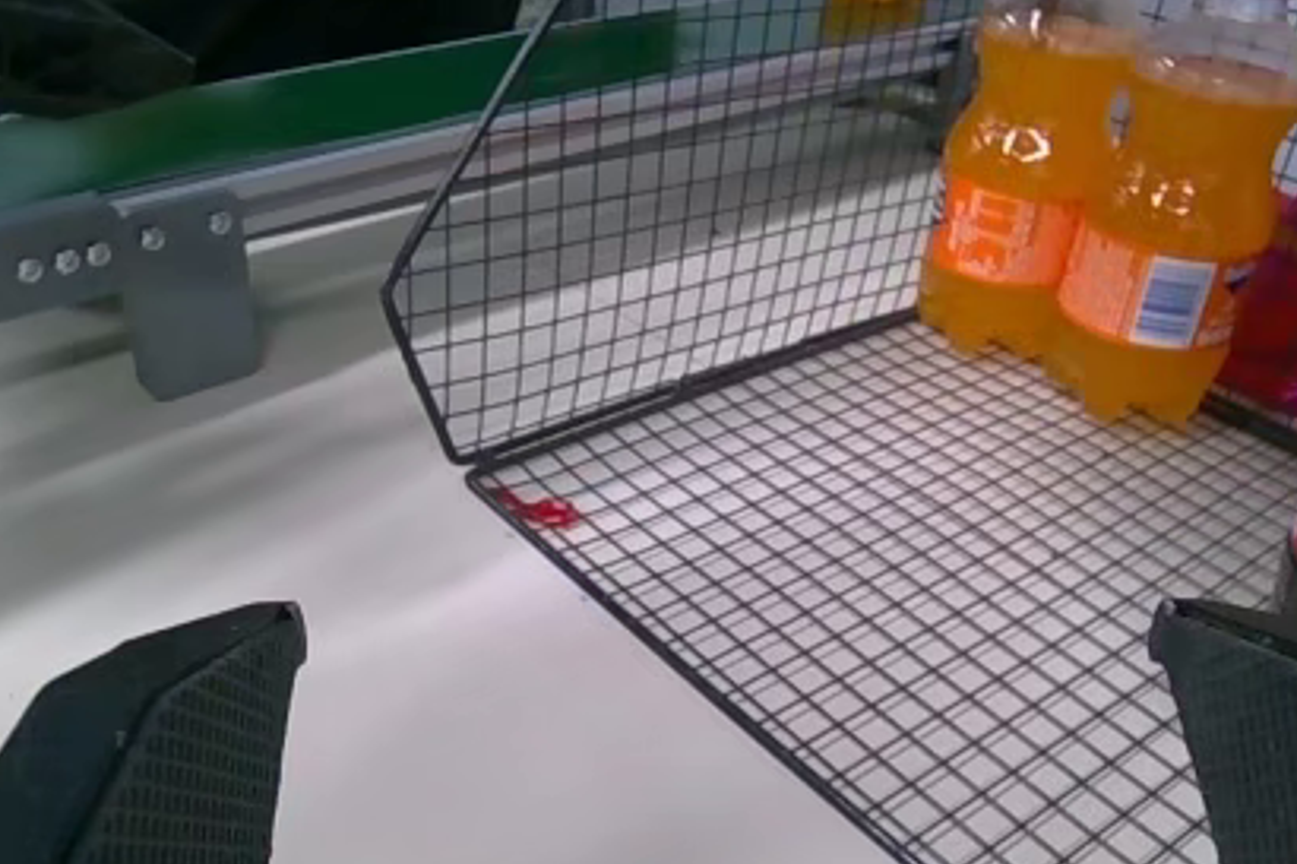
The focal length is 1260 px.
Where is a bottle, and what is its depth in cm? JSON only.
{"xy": [1222, 80], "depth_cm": 38.8}
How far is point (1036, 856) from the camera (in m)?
0.289
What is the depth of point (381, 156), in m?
0.443
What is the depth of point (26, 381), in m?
0.434
